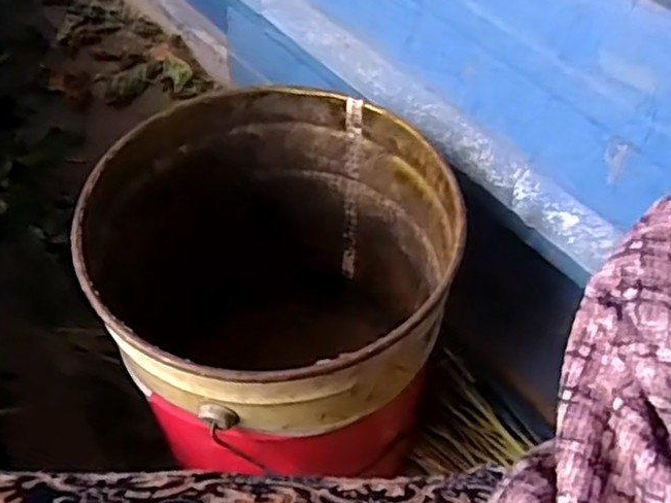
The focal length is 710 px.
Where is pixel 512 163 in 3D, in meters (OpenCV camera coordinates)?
(0.155, -0.077, 0.616)

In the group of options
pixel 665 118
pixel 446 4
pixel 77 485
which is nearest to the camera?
pixel 77 485

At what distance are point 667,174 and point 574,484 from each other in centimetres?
34.0

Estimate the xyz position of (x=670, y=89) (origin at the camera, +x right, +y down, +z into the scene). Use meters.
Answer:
(0.225, -0.109, 0.473)

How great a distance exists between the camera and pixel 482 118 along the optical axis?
0.623 m

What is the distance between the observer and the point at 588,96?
52.6 cm

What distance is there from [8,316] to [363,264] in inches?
15.97

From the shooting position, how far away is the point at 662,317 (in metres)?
0.219

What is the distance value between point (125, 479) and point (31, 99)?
3.630 ft

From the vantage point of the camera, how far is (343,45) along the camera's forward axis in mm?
719

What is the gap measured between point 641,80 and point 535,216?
0.152 metres

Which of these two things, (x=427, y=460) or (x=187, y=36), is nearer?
(x=427, y=460)

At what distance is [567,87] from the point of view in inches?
21.14

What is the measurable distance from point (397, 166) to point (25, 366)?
0.442m

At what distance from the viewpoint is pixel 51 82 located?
120.1 cm

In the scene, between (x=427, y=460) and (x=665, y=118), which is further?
(x=427, y=460)

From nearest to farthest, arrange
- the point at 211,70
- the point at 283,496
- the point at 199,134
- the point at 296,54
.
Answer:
the point at 283,496
the point at 199,134
the point at 296,54
the point at 211,70

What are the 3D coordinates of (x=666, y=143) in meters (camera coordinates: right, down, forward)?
(0.234, -0.076, 0.496)

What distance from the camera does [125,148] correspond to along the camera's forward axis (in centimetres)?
59.1

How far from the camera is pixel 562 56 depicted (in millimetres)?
528

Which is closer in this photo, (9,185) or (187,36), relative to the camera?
(9,185)

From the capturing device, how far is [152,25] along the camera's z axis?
126.2 cm

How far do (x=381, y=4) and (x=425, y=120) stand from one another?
114mm
